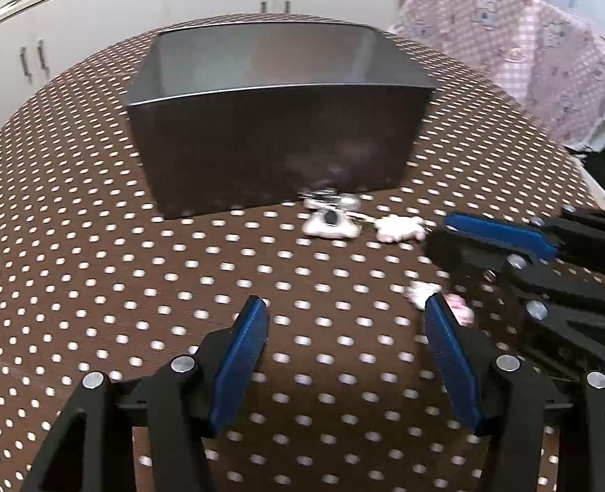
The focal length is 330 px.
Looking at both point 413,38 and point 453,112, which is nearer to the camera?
point 453,112

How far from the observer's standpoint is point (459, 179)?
0.191 metres

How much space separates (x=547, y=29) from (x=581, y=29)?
0.186m

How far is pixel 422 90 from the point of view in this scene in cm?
12.7

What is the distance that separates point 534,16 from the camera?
1.483 ft

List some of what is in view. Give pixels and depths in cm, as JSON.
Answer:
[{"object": "pink checked cloth", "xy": [511, 46], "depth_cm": 53.5}, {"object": "dark grey box", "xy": [280, 114], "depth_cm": 12.3}, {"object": "round polka-dot table", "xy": [79, 261], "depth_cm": 13.6}]

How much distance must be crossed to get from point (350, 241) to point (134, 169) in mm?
134

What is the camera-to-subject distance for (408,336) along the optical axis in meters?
0.130

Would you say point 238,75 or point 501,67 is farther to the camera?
point 501,67

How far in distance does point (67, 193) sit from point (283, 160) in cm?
13.8

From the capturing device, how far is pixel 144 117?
0.354 feet

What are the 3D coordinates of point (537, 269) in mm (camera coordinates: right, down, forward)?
(86, 11, 98)

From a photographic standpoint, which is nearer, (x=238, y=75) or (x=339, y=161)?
(x=339, y=161)

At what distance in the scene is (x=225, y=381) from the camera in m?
0.080

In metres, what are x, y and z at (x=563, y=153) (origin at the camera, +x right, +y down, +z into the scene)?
(0.245, -0.084, 0.226)

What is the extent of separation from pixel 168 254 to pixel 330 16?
95.2cm

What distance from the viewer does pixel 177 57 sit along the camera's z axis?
0.166 metres

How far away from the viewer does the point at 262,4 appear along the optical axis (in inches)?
28.28
